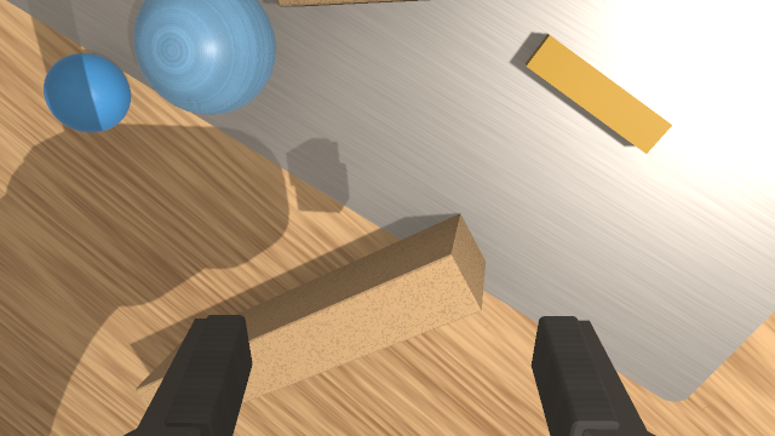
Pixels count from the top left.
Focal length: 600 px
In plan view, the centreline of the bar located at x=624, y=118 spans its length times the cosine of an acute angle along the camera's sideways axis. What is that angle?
34 deg
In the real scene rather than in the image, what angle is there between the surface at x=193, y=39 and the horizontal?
21 deg
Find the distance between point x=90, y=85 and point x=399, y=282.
0.189 metres
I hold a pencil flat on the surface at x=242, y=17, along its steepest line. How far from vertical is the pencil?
26 deg
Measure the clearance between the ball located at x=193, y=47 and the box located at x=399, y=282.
0.106 metres
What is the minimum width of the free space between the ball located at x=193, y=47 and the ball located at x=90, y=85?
0.029 metres
